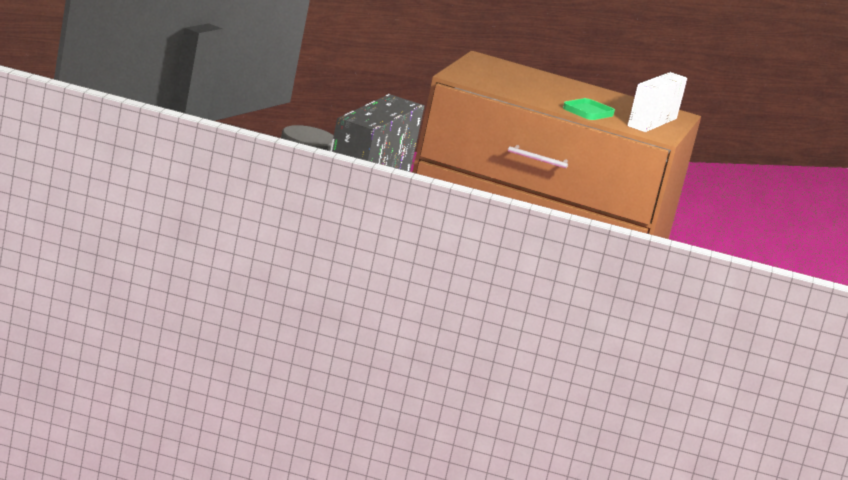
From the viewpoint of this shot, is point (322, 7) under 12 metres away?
yes

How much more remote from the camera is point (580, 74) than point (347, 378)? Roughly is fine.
4.2 metres

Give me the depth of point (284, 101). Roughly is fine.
3.1 metres

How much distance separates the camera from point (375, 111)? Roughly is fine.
2.9 metres

